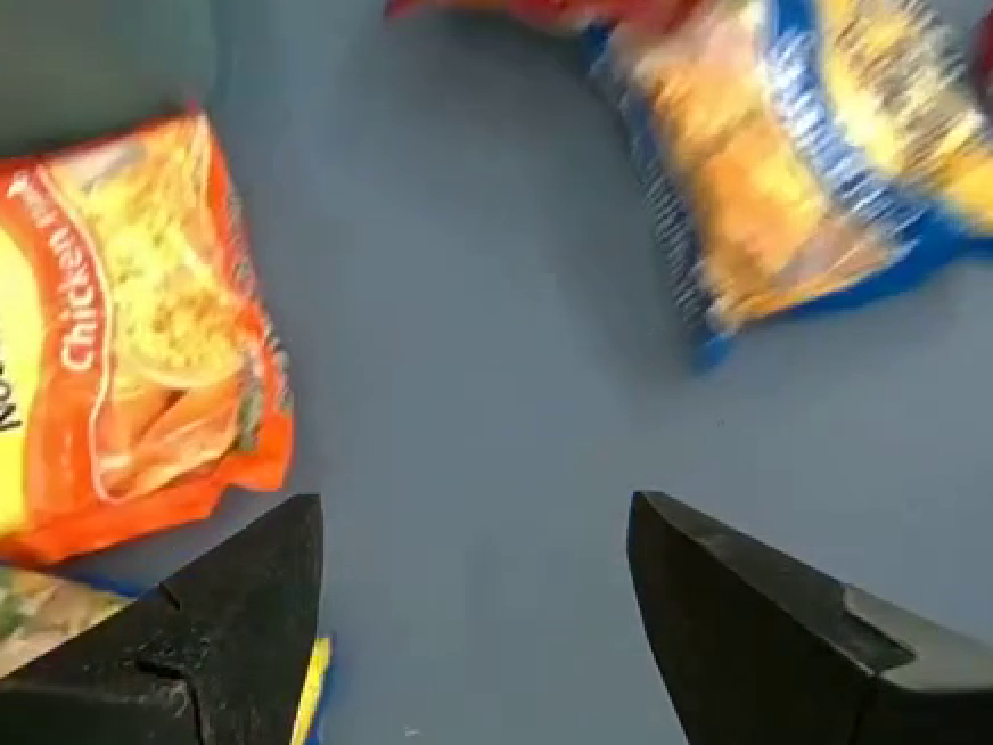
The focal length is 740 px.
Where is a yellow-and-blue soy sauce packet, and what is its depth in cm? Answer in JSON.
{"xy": [834, 178], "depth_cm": 21.5}
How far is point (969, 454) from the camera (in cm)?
21.9
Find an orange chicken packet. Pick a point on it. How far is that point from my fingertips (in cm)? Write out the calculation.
Where the fingertips would meet: pixel (495, 531), depth ≈ 10.9 cm
Orange chicken packet: pixel (92, 351), depth ≈ 21.6 cm
Ahead = object depth - fingertip depth = 21.6 - 10.9 = 10.7 cm
Right of the fingertips ≈ -10.7 cm
Down from the fingertips ≈ -3.4 cm
Straight-line distance = √(ahead² + right² + down²) = √(10.7² + (-10.7)² + (-3.4)²) = 15.5 cm
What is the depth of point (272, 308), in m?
0.256
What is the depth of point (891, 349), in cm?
23.1
